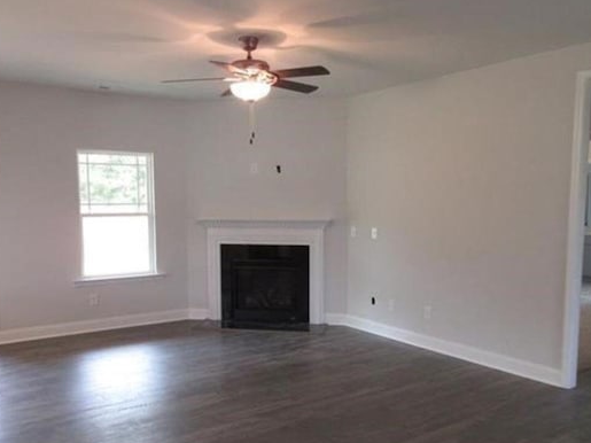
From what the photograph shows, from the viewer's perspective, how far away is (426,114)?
5.07 m

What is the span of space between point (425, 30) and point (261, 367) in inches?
120

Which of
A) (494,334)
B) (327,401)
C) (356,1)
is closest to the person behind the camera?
(356,1)

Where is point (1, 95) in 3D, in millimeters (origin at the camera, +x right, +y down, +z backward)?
(-2975, -1271, -5154)

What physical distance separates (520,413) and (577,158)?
1945 millimetres

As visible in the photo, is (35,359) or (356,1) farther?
(35,359)

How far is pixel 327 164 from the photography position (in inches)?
237

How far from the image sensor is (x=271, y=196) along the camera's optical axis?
20.0 ft

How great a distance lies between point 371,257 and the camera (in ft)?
18.9

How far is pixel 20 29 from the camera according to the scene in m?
3.45

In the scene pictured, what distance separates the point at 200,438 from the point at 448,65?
3.61m

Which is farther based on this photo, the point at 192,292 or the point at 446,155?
the point at 192,292

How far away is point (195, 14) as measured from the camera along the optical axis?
318cm

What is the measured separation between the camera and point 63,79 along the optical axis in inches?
198

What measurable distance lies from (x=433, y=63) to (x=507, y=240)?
166 cm

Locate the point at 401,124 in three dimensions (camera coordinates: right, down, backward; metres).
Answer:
(1.11, -1.01, -5.33)

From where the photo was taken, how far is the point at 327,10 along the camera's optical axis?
312 cm

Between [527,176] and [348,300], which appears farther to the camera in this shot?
[348,300]

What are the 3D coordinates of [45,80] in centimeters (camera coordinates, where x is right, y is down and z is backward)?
(-251, -141, -511)

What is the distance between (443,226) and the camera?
4920 millimetres

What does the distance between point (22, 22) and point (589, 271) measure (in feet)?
31.8

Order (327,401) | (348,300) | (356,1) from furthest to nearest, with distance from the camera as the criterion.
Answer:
(348,300), (327,401), (356,1)

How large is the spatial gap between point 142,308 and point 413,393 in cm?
351
